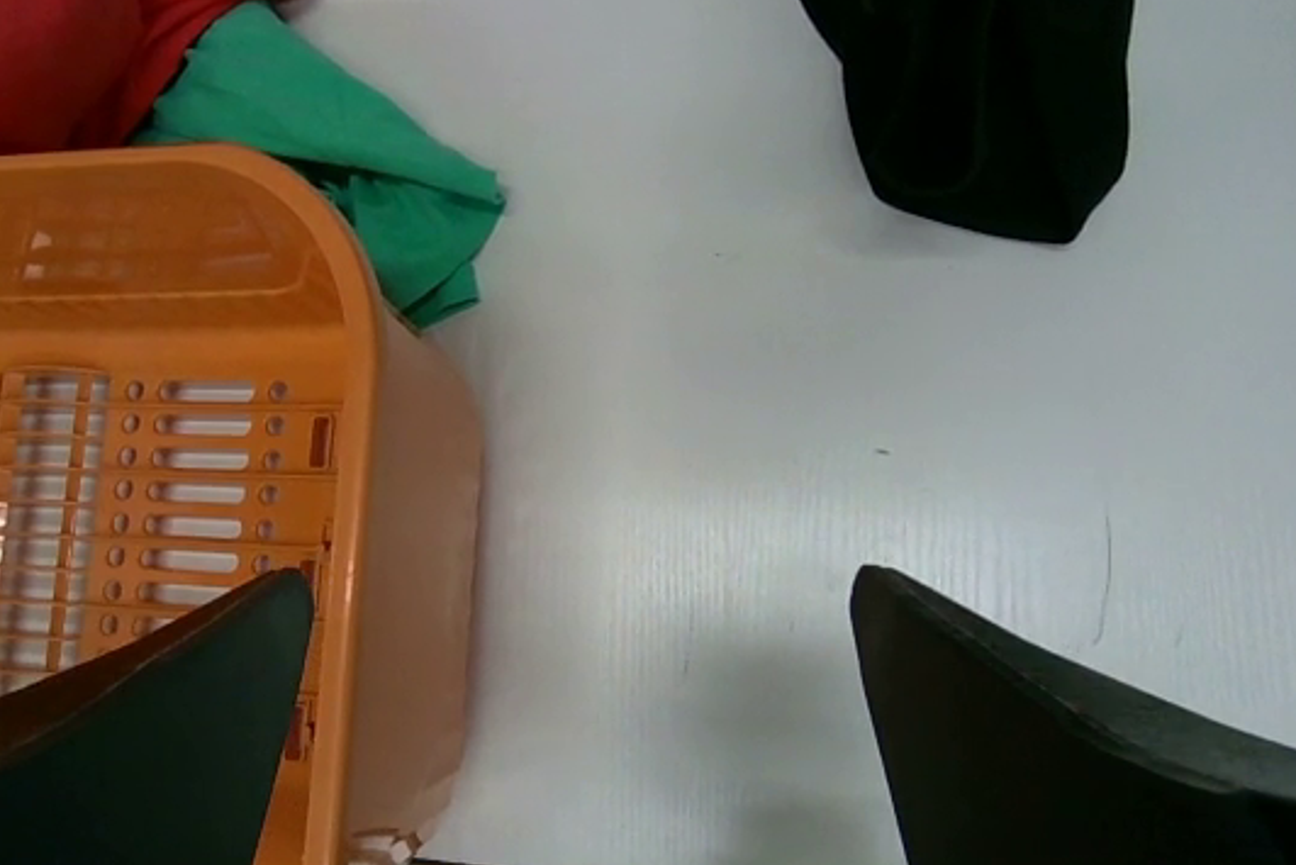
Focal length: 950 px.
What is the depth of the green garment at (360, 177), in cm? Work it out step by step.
Physical size ~ 16.0 cm
Endpoints: (186, 64), (476, 252)
Apparent size = sqrt((476 - 186)**2 + (252 - 64)**2) = 346 px
Depth = focal length * physical size / apparent size = 950 * 16.0 / 346 = 43.9 cm
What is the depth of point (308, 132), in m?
0.430
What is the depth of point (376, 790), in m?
0.283
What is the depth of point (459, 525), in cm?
37.0
